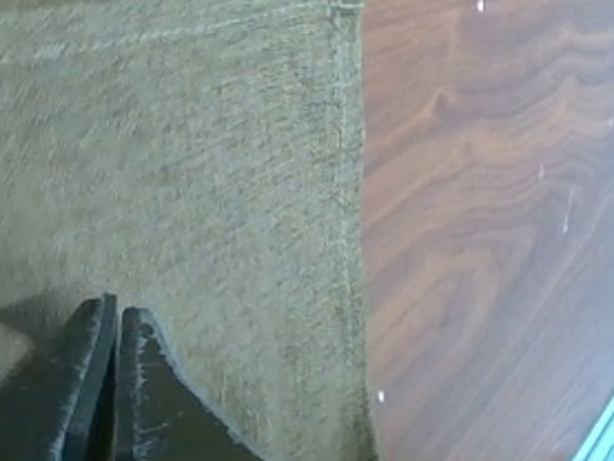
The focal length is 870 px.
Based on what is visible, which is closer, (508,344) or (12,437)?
(12,437)

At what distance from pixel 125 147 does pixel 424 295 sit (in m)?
0.173

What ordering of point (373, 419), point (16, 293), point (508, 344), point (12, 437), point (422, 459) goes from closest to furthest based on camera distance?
1. point (12, 437)
2. point (16, 293)
3. point (373, 419)
4. point (422, 459)
5. point (508, 344)

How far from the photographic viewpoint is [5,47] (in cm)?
13.4

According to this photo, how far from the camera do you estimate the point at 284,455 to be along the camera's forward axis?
0.237 meters

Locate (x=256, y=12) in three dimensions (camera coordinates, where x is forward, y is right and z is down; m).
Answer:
(0.195, -0.012, -0.050)

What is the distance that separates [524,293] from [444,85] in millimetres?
154

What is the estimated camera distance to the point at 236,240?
202mm

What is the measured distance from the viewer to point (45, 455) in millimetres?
82

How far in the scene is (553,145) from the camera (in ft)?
1.396

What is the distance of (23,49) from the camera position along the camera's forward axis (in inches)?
5.42

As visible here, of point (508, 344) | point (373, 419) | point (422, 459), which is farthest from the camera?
point (508, 344)

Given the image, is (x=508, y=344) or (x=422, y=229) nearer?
(x=422, y=229)

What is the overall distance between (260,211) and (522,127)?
0.663ft

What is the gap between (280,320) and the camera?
22.6cm

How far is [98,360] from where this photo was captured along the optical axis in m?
0.118

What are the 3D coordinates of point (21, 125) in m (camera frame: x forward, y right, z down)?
(0.140, -0.048, -0.018)

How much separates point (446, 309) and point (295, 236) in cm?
12.5

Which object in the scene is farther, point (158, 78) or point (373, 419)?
point (373, 419)

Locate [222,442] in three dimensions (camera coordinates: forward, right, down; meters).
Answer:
(0.089, -0.009, 0.022)

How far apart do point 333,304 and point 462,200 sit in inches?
3.91

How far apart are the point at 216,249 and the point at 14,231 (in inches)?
2.39

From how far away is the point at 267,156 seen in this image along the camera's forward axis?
0.682ft
